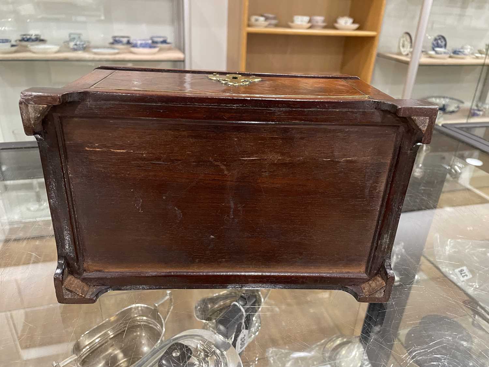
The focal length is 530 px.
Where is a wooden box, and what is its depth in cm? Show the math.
Pixel: (222, 181)
Endpoints: (46, 178), (407, 184)
Size in the image = √((407 − 46)² + (184 − 178)²) = 361 px
Actual size ≈ 24.8 cm
Distance from the camera = focal length × actual size ÷ size in the image = 530 × 24.8 ÷ 361 = 36.4 cm
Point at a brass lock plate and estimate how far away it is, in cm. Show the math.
Pixel: (233, 79)
Endpoints: (207, 77), (260, 80)
Size in the image = √((260 − 207)² + (80 − 77)²) = 53 px
Actual size ≈ 4.0 cm
Distance from the camera = focal length × actual size ÷ size in the image = 530 × 4.0 ÷ 53 = 40.0 cm
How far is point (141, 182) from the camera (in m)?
0.36
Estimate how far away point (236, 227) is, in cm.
37.7
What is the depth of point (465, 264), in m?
0.46
